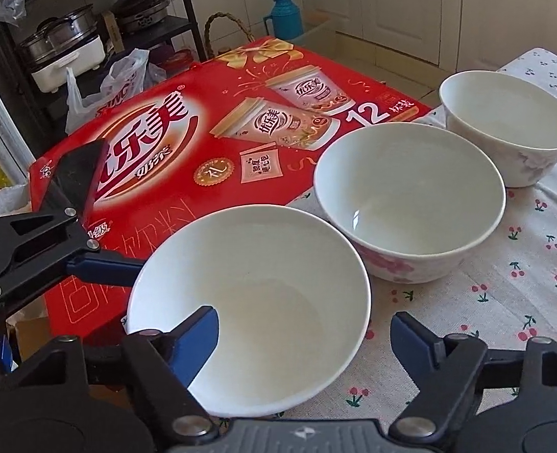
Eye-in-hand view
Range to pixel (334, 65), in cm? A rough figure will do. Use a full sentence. Relative to the camera, pixel (334, 65) sits at a depth of 47 cm.
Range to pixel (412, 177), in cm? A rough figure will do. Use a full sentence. Relative to the camera, pixel (412, 177) sits at a depth of 24 cm.
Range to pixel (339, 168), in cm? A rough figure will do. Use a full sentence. Relative to the camera, pixel (339, 168) sits at a depth of 23 cm.
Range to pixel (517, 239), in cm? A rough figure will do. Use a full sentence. Relative to the camera, pixel (517, 239) sits at a depth of 22 cm.
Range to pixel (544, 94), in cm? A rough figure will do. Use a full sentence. Relative to the camera, pixel (544, 94) sits at a depth of 24 cm.
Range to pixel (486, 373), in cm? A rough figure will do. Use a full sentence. Relative to the camera, pixel (486, 373) sits at a depth of 8 cm.
